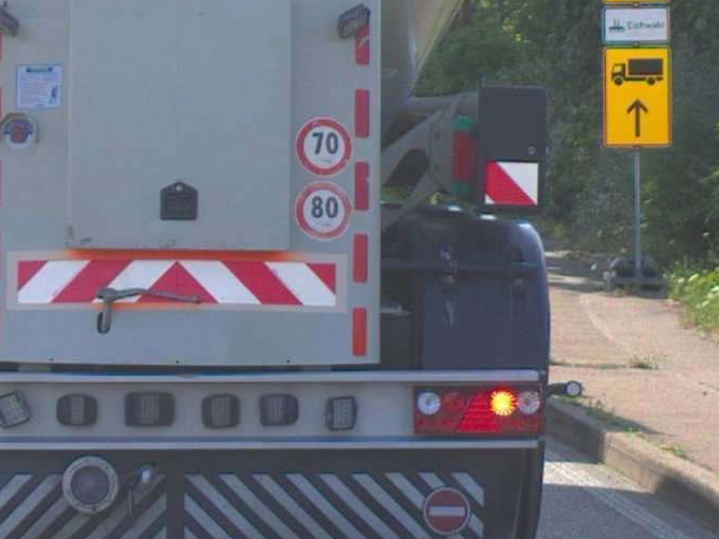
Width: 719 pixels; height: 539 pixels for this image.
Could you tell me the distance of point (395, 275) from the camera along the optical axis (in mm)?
12139

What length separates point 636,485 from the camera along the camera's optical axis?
16.3 m

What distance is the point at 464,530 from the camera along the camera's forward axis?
39.7ft

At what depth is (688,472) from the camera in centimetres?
1586

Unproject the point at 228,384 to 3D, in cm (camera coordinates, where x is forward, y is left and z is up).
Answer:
(1403, 50, -43)

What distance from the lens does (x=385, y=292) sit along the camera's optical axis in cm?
1213

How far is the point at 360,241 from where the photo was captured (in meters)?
12.1

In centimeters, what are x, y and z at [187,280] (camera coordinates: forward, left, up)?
(1198, 56, -4)

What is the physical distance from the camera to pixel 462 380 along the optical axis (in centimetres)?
1223

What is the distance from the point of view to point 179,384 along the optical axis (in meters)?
14.1

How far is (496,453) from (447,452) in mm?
167

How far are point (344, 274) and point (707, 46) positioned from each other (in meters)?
26.3

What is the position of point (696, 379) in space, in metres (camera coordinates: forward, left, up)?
(21.70, -1.98, -0.64)

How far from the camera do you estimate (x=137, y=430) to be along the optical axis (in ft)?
39.4
